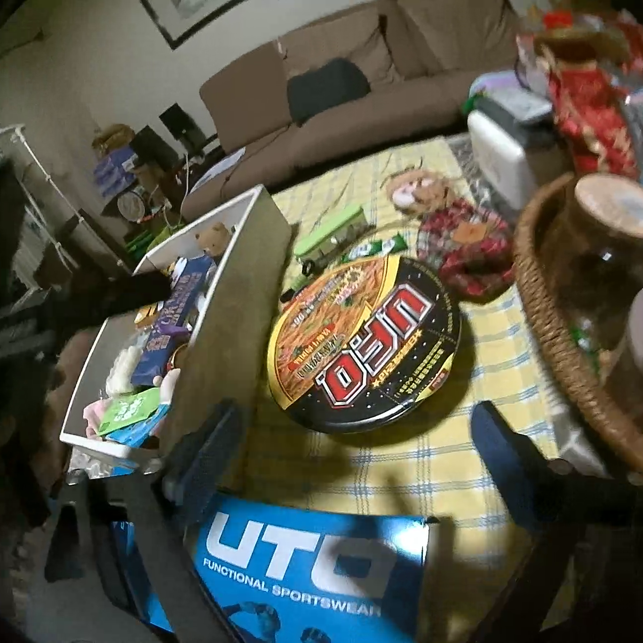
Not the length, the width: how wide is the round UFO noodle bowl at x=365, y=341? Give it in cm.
Approximately 15.9 cm.

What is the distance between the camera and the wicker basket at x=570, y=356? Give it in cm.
Roughly 13.9 cm.

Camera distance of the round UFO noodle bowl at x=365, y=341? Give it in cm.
Looks like 23.6 cm.

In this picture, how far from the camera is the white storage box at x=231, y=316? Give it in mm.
Looks like 299 mm.

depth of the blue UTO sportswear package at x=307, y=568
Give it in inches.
That's 5.3 in.

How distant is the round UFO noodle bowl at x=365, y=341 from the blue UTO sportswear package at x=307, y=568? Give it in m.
It's about 0.168 m.

